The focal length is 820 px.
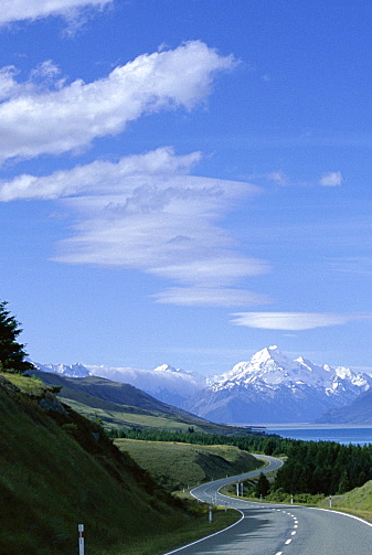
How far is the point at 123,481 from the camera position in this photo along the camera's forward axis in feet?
148

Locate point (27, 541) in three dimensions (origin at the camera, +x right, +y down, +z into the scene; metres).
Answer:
(-4.61, 7.71, 24.70)

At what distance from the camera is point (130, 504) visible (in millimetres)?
40614

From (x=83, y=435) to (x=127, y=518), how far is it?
9.71 meters

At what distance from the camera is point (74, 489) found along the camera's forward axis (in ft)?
113

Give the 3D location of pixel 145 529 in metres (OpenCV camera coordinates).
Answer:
(-1.85, 11.68, 38.79)

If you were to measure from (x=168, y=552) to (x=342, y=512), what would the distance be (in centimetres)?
3034

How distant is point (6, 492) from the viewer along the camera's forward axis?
26.9m

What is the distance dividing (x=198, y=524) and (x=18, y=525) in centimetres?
2340

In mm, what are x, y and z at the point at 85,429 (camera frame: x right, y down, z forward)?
(-5684, 8716, 47863)

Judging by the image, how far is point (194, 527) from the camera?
143 feet

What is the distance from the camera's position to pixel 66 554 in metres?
26.1

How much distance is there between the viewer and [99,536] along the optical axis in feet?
104

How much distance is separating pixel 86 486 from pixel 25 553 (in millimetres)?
12291

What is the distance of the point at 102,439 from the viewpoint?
49.9 meters

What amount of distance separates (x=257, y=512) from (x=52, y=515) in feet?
126

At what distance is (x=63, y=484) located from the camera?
1329 inches
